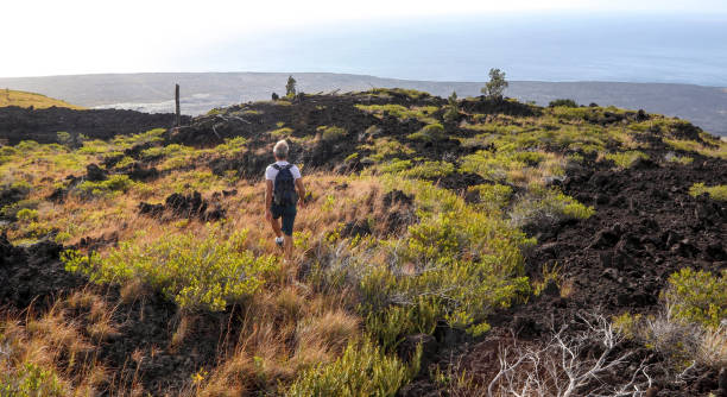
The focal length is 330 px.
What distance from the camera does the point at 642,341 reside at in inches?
109

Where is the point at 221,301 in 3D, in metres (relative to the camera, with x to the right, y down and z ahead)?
(-1.21, 0.88, 2.85)

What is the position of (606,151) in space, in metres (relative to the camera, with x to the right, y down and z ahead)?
(8.59, -1.66, 11.81)

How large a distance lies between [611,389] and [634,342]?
2.18ft

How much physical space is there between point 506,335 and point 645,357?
3.27 ft

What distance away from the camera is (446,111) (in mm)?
21625

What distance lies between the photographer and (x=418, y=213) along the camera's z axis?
5.46 metres

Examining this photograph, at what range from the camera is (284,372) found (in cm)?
243

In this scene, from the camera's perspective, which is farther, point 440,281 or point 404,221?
point 404,221

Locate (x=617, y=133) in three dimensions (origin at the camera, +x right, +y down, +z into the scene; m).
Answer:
(12.22, -3.12, 16.09)

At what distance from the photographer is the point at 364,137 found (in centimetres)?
1527

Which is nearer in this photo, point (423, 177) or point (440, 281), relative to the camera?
point (440, 281)

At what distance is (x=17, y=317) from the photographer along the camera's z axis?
2652mm

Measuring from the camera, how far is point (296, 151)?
14.4 m

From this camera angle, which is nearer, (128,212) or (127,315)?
(127,315)

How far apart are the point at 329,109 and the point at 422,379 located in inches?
798

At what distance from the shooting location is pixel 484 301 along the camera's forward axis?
347 centimetres

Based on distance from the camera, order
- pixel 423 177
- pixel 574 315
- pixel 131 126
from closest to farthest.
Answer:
pixel 574 315 < pixel 423 177 < pixel 131 126

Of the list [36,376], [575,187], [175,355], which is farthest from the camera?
[575,187]

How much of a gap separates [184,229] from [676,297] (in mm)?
6558

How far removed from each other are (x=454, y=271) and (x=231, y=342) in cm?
246

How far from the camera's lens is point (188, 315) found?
9.73 ft

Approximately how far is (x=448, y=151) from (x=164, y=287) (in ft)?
35.3
